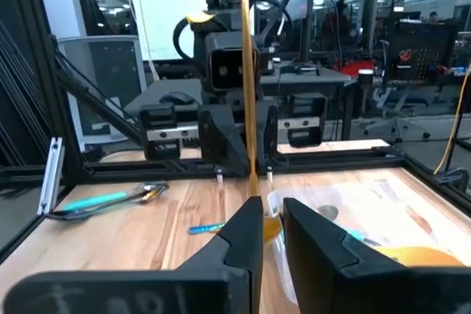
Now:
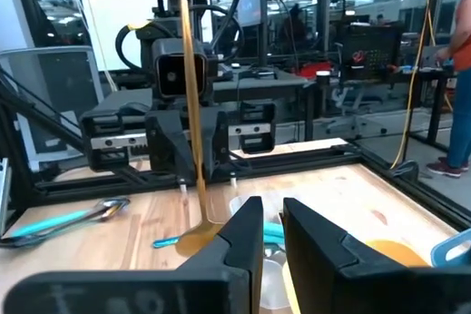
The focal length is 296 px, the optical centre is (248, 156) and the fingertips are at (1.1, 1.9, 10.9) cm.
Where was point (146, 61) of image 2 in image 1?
[199, 54]
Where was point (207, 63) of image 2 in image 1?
[259, 58]
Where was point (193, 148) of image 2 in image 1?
[248, 142]
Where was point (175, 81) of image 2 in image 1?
[226, 75]
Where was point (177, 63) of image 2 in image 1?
[229, 58]
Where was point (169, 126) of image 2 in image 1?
[222, 120]
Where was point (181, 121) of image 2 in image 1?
[233, 115]
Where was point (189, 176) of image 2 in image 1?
[242, 170]
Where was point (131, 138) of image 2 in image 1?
[183, 130]
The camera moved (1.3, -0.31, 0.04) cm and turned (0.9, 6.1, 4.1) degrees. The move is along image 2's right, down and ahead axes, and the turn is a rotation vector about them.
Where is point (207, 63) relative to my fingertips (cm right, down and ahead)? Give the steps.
In image 1: (259, 58)
Lens distortion: small, but the shift is too small to rely on once the turn is undone
Estimated depth ≈ 27.4 cm
Right of the camera = (x - centre x) × depth / focal length = (207 - 248) × 27.4 / 296 = -3.8 cm
Down from the camera = (y - centre y) × depth / focal length = (63 - 156) × 27.4 / 296 = -8.6 cm
From the fingertips = (right, down, depth) - fingertips = (-3.8, -8.6, 27.4) - (1.1, 1.9, 10.9) = (-4.9, -10.5, 16.5) cm
Between the fingers? no
